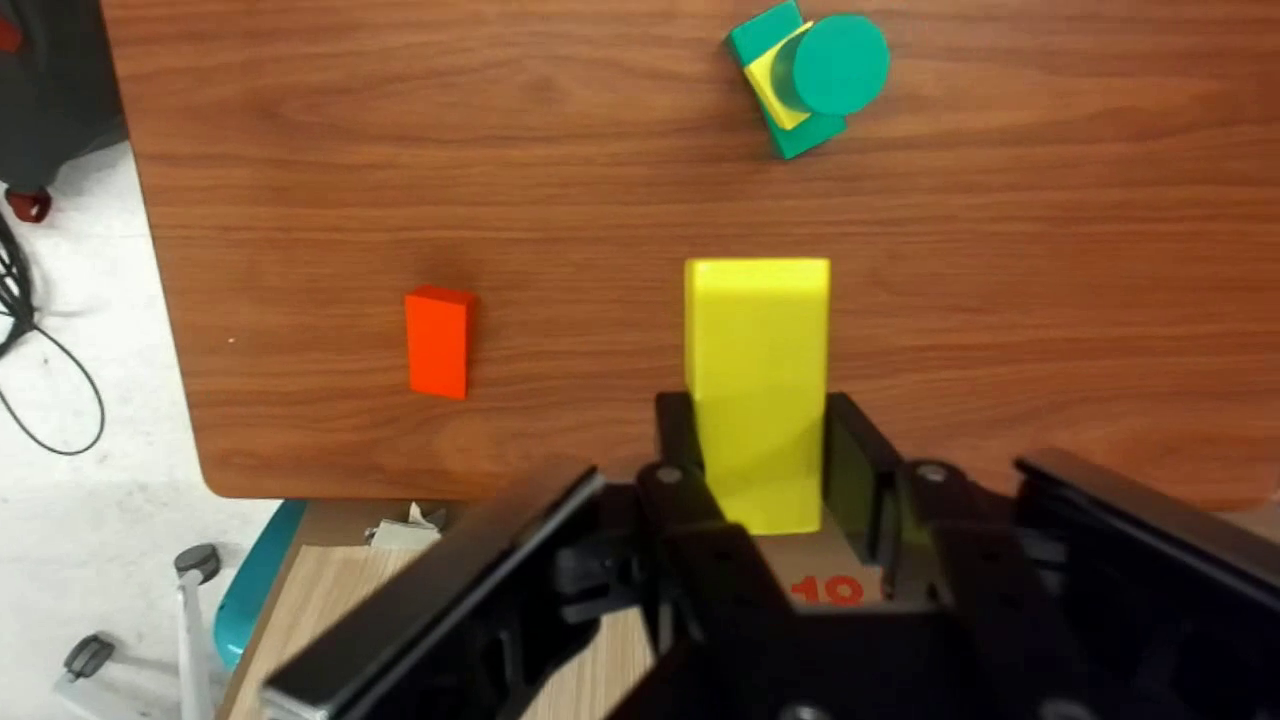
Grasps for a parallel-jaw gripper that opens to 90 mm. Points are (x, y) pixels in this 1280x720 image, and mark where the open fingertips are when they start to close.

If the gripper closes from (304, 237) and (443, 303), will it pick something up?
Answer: No

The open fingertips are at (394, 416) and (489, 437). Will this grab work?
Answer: No

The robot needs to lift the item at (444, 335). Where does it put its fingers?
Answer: [[394, 332], [493, 351]]

